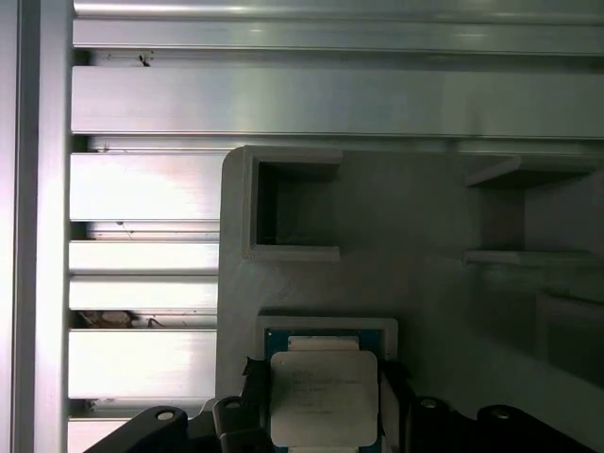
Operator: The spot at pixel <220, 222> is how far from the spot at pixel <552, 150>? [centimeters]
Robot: A straight line from the spot at pixel <552, 150> to the spot at pixel <220, 222> would be 15.8 cm long.
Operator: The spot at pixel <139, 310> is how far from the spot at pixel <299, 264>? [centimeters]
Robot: A straight line from the spot at pixel <299, 264> to the spot at pixel <139, 310> would be 7.7 cm long.
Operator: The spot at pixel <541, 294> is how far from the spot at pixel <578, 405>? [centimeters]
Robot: A straight line from the spot at pixel <578, 405> to the spot at pixel <541, 294> would be 5.2 cm long.
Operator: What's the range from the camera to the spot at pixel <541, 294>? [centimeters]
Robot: The z-distance from the camera to the spot at pixel <541, 294> is 16.4 cm.
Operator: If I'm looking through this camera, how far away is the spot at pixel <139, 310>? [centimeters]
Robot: Judging by eye, the spot at pixel <139, 310> is 17.0 cm from the camera.
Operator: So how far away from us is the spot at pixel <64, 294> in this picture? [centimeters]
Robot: The spot at pixel <64, 294> sits 16.8 cm from the camera.
